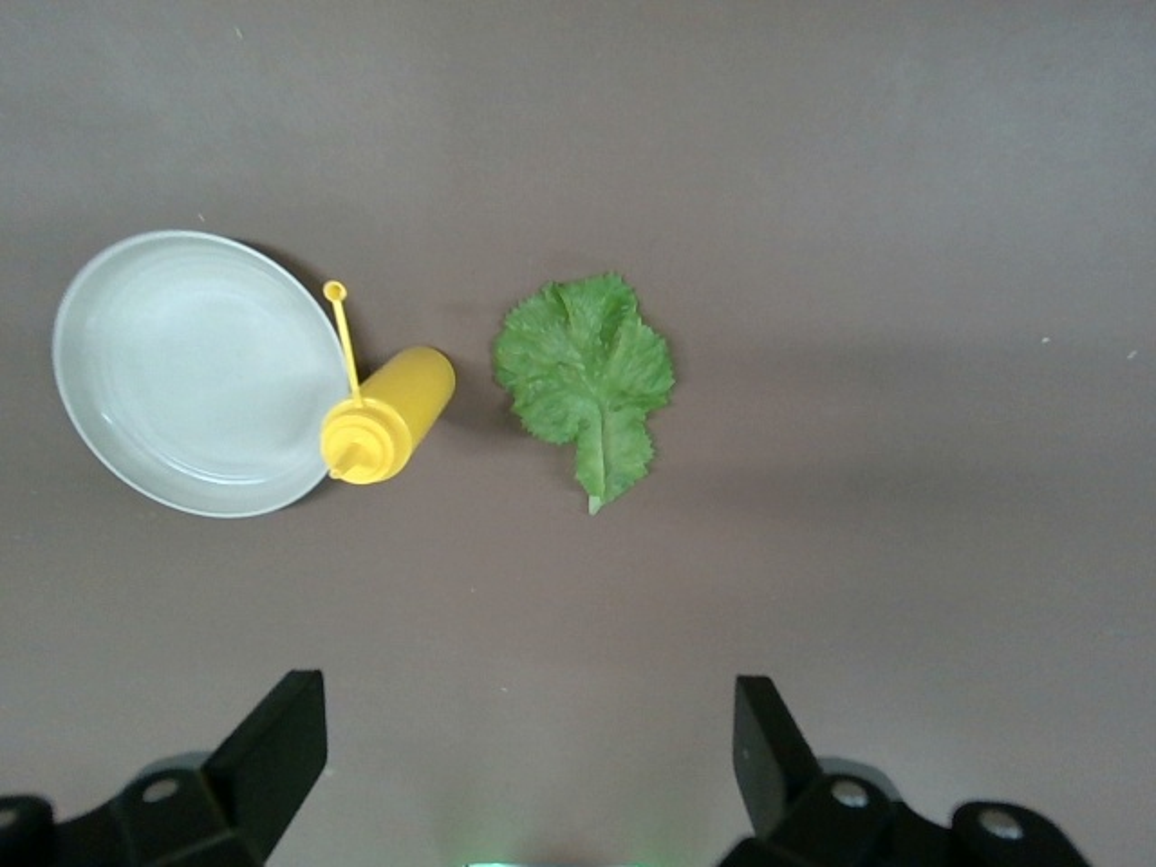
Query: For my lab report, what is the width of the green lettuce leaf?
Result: Somewhere near 0.110 m.
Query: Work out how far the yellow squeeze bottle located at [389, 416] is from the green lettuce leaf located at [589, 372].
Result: I'd say 0.156 m.
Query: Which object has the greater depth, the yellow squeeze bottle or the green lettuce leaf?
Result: The more distant is the green lettuce leaf.
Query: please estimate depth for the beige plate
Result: I'd say 0.484 m.
